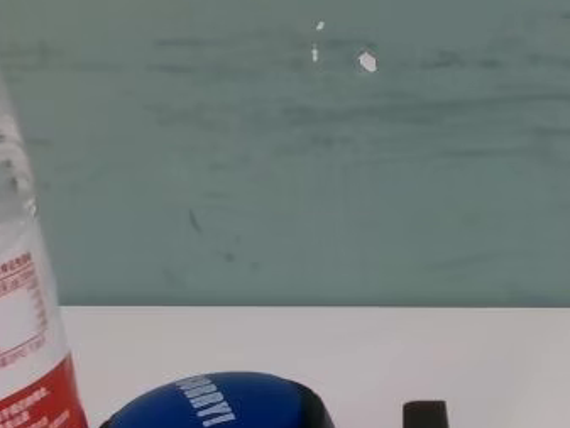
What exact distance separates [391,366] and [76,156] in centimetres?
21.7

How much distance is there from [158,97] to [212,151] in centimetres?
3.8

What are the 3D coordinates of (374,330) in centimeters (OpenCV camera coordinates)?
(4.3, 5.6, 49.1)

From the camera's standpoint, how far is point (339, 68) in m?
0.49

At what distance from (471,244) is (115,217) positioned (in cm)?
19.5

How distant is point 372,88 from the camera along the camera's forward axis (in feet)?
1.61

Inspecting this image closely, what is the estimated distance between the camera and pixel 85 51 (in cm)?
54.3

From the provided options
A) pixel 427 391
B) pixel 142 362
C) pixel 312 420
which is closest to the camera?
pixel 312 420

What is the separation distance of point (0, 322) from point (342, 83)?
294 millimetres

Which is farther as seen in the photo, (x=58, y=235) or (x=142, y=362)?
(x=58, y=235)

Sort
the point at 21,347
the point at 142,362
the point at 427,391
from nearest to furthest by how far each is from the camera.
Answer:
the point at 21,347 < the point at 427,391 < the point at 142,362

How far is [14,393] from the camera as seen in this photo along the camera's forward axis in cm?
23.3

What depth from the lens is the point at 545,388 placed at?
404 millimetres

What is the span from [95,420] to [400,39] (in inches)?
8.59

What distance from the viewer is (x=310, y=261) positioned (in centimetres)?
53.2

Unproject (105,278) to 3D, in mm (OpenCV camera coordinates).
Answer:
(-99, 36, 582)

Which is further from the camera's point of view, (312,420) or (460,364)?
(460,364)

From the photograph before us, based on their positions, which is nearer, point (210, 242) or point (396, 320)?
point (396, 320)

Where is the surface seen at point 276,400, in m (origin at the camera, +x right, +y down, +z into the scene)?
(-0.003, 0.063, 0.345)

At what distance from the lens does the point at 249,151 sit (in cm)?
52.6

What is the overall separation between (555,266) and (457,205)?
5.6cm

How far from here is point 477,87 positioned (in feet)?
1.55

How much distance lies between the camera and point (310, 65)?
50.0 centimetres
